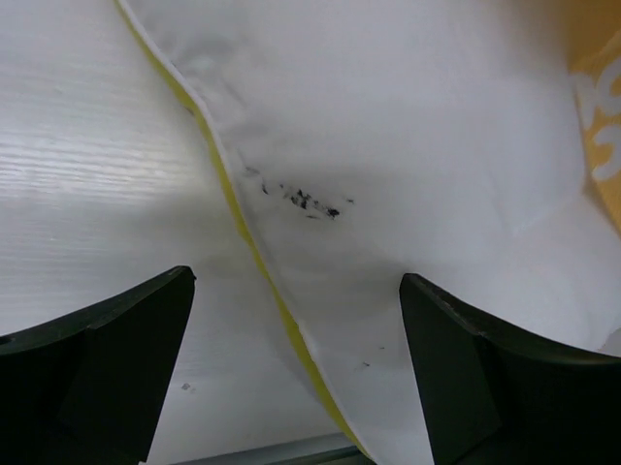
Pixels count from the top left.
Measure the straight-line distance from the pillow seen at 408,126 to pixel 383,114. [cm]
1.6 cm.
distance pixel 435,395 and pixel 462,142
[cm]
15.8 cm.
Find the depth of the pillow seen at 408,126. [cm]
20.6 cm.
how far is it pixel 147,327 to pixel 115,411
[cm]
2.4 cm.
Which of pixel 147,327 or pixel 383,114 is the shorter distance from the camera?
Pixel 147,327.
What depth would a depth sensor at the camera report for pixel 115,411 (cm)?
9.4 cm.
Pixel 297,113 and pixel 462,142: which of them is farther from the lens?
Pixel 462,142.
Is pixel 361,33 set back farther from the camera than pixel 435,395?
Yes.
